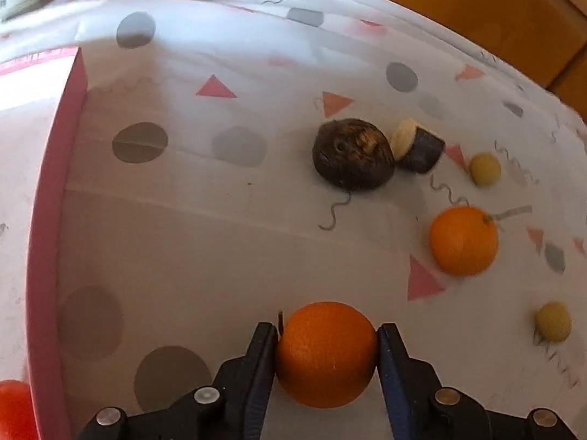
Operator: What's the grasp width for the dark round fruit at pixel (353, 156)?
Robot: 4.3 centimeters
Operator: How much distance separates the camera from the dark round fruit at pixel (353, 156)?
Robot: 16.5 centimeters
